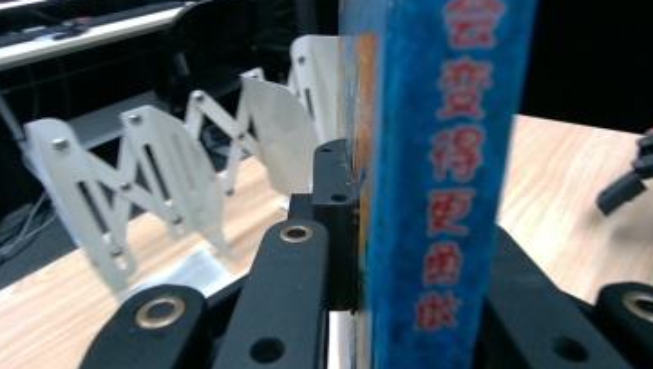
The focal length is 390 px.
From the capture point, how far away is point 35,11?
64.70 inches

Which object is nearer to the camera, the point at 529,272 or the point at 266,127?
the point at 529,272

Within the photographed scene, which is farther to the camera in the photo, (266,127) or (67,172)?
(266,127)

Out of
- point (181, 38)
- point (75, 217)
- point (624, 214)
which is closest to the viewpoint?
point (75, 217)

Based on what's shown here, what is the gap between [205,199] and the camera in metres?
0.345

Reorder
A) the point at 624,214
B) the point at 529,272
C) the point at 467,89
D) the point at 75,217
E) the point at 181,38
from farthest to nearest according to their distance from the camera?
1. the point at 181,38
2. the point at 624,214
3. the point at 75,217
4. the point at 529,272
5. the point at 467,89

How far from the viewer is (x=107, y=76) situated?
6.320ft

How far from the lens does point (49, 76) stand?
69.23 inches

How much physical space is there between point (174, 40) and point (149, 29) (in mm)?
141

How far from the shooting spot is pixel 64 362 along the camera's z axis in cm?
31.7

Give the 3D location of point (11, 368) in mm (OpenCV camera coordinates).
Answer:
(-251, 147, 321)

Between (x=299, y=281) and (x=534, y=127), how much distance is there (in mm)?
555

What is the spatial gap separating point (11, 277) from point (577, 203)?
1863mm

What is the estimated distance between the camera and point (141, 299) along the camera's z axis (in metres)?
0.063

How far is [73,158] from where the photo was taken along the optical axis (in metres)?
0.306

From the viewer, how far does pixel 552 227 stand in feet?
1.179

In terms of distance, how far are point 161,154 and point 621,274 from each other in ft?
1.301

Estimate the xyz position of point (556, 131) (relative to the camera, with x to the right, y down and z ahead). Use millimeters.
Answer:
(306, -71, 510)

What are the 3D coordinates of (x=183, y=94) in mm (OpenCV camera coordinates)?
(-635, -400, 1767)

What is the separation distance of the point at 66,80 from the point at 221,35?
0.730 meters

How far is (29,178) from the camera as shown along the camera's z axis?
74.05 inches

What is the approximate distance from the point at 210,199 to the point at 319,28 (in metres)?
1.244
